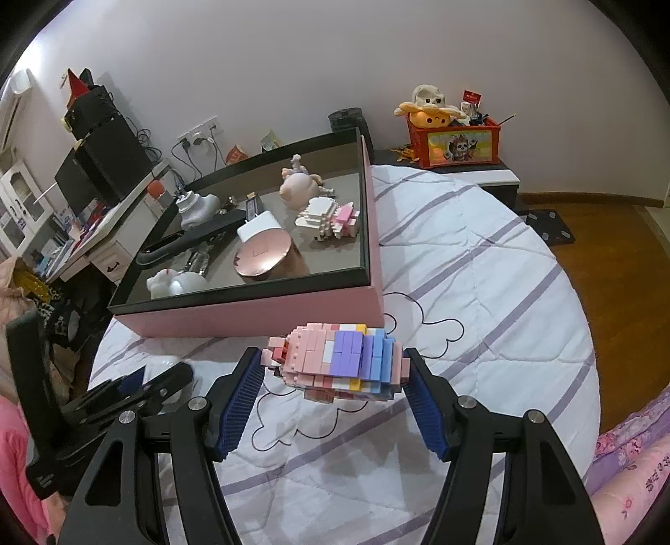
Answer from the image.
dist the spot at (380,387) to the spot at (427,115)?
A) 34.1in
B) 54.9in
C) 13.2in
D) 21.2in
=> A
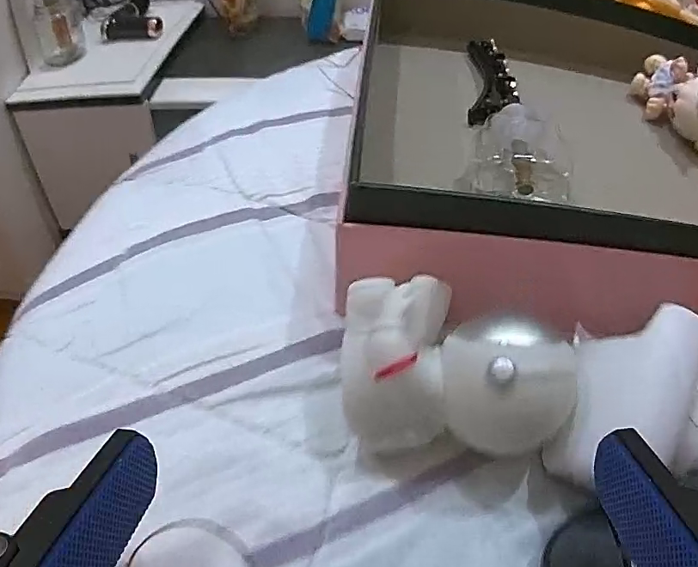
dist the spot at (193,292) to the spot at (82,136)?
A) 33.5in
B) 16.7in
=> A
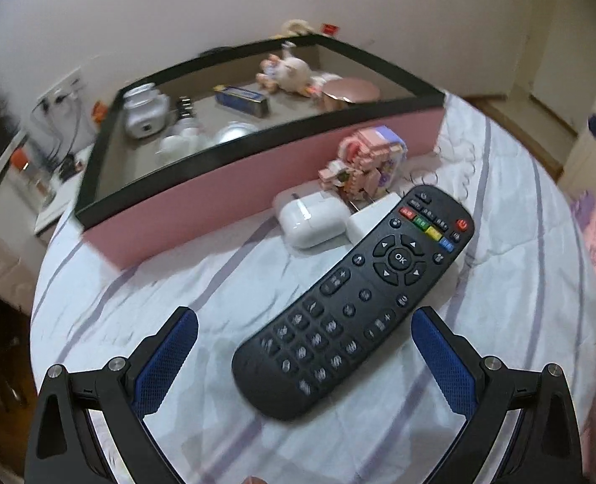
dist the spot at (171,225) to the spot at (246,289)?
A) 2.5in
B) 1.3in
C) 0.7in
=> A
